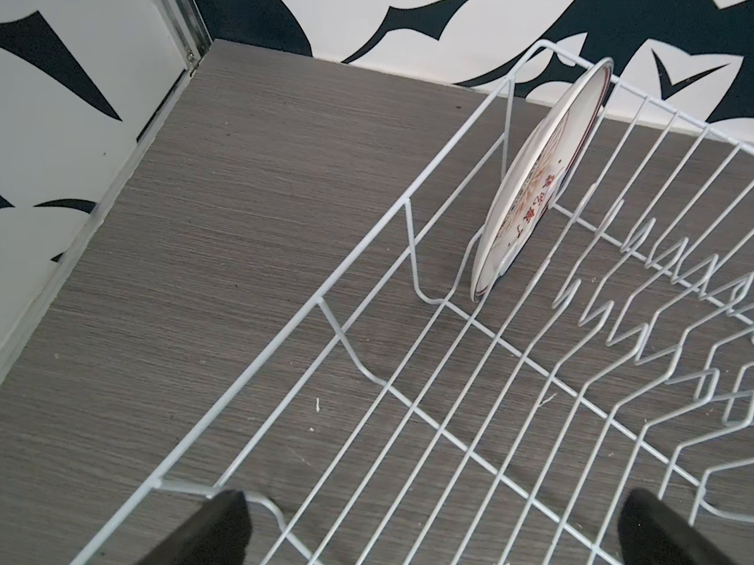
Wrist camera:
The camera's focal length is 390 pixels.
Work out how far the gripper fingertips are from the dish rack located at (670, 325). Use cm.
=> About 34.4 centimeters
Are my fingertips within 12 centimeters of the white plate located at (547, 144)? Return a boolean.
=> False
